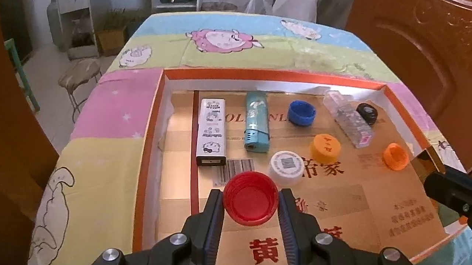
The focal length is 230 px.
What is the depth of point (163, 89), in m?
0.220
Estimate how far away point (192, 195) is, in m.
0.167
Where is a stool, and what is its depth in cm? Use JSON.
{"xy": [80, 76], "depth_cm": 85.2}
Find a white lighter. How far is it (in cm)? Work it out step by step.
Pixel: (212, 132)
Edges: (198, 132), (225, 132)
Span in pixels = 225 − 198 = 27 px
Real span ≈ 2.5 cm
Distance = focal length × real span ÷ span in pixels = 230 × 2.5 ÷ 27 = 21.3 cm
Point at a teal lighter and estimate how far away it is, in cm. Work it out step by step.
Pixel: (256, 121)
Edges: (245, 121), (268, 122)
Span in pixels = √((268 − 245)² + (122 − 121)²) = 23 px
Real span ≈ 2.2 cm
Distance = focal length × real span ÷ span in pixels = 230 × 2.2 ÷ 23 = 22.0 cm
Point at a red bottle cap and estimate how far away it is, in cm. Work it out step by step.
Pixel: (250, 197)
Edges: (250, 171), (250, 226)
Span in pixels = 226 − 171 = 55 px
Real span ≈ 3.1 cm
Distance = focal length × real span ÷ span in pixels = 230 × 3.1 ÷ 55 = 13.0 cm
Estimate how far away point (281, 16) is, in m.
1.308
